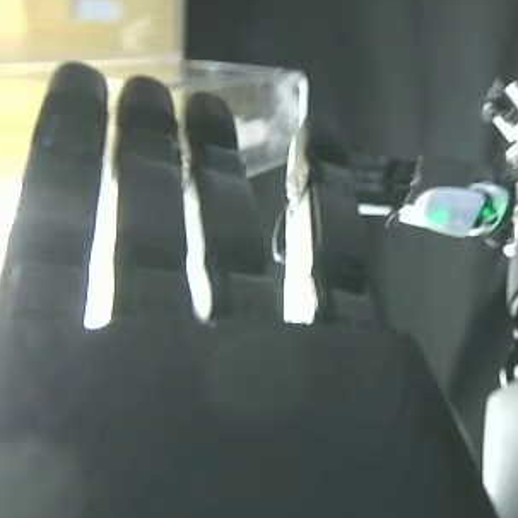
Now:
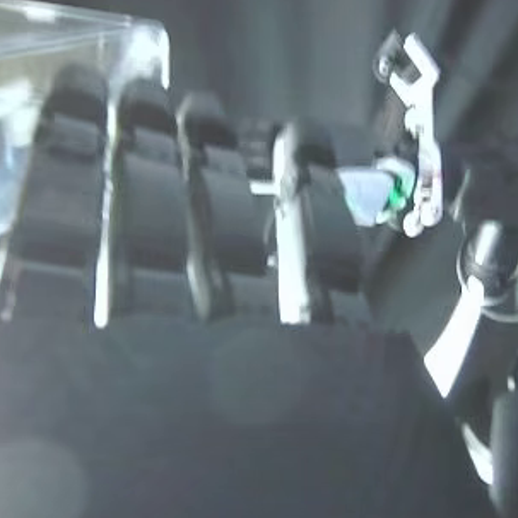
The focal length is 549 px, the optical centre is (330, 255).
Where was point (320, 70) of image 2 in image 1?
[441, 120]
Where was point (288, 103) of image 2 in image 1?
[413, 145]
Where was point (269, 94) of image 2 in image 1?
[394, 143]
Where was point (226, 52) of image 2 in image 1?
[357, 106]
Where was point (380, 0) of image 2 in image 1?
[497, 55]
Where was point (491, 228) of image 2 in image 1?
out of view
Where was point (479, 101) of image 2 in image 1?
out of view
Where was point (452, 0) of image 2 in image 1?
out of view
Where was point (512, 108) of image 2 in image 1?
out of view
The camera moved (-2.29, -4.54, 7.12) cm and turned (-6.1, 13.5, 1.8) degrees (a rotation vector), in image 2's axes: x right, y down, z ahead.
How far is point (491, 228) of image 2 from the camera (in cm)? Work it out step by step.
Same point in image 1: out of view, so can't triangulate
Depth by eye ≈ 48.1 cm
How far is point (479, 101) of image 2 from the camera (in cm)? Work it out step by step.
Same point in image 1: out of view, so can't triangulate
Depth by eye ≈ 82.5 cm
